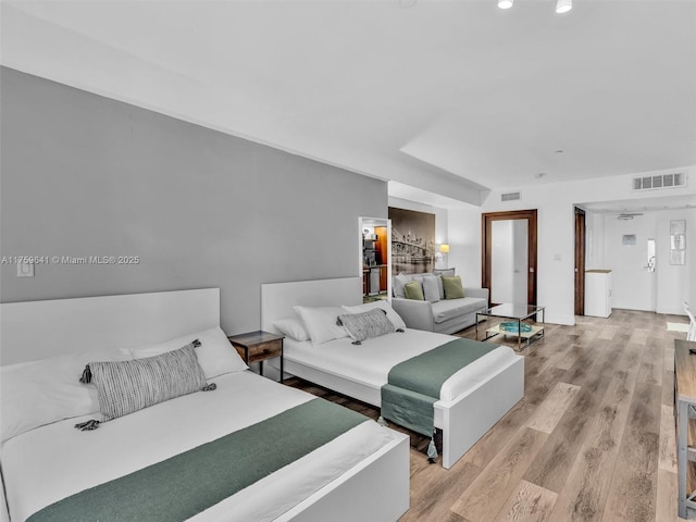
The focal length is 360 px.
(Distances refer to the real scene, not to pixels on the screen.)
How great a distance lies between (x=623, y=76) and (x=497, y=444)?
9.28 feet

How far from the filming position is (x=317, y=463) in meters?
1.55

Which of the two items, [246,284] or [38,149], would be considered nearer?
[38,149]

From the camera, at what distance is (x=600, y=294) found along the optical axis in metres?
7.15

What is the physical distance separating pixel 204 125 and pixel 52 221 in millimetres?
1331

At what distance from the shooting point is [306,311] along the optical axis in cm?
349

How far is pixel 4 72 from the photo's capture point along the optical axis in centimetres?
215

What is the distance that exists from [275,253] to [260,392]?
169 cm

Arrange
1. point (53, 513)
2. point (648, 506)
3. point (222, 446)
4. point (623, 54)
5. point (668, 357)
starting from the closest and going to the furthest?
1. point (53, 513)
2. point (222, 446)
3. point (648, 506)
4. point (623, 54)
5. point (668, 357)

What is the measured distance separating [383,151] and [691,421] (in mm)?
3773

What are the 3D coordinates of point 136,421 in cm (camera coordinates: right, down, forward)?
(-113, 86, 193)

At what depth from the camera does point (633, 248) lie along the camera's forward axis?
25.6 feet

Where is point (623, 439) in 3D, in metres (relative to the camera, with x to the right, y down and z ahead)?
(2.01, 1.30, 2.63)

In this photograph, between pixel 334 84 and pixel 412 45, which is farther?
pixel 334 84

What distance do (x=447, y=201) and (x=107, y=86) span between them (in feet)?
17.8

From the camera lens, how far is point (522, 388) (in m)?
3.29

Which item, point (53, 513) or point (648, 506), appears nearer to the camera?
point (53, 513)

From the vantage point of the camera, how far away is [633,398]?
3.33 metres

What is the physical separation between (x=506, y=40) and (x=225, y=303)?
9.58 ft

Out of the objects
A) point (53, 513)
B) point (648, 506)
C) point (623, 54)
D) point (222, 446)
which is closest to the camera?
point (53, 513)

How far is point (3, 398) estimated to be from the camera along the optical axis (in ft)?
5.94

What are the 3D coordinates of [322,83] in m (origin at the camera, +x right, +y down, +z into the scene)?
(-0.20, -1.37, 2.78)

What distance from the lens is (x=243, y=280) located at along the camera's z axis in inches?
135
